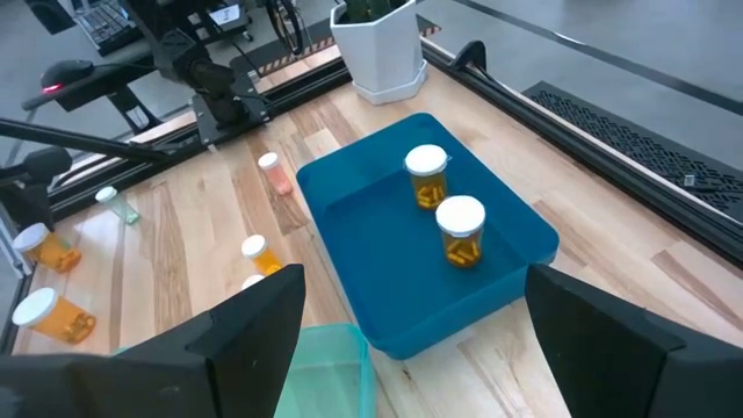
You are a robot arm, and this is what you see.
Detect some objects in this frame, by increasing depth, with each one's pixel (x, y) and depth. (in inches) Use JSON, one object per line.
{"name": "small orange bottle", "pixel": [461, 218], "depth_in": 13.9}
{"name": "teal plastic bin", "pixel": [331, 374], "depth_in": 14.0}
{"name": "small orange bottle", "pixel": [254, 247], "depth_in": 16.1}
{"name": "small orange bottle", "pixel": [426, 164], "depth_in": 16.5}
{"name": "small orange bottle", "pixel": [45, 311], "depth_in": 16.9}
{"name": "blue plastic tray", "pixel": [386, 253], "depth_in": 17.2}
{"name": "small orange bottle", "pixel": [42, 245], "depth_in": 21.1}
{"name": "white plant pot", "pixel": [383, 57], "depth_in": 23.3}
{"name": "black computer mouse", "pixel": [63, 73], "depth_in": 37.3}
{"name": "black keyboard", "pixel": [106, 26], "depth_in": 44.3}

